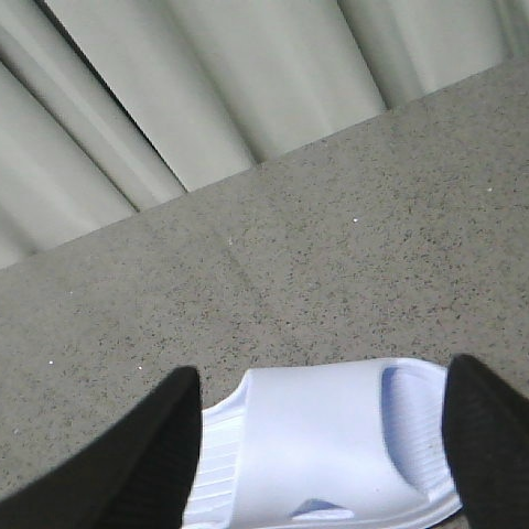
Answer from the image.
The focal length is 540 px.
What's the distance from the claw tips to the slipper near <317, 446>?
a: 169 millimetres b: 362 millimetres
Answer: a: 169 millimetres
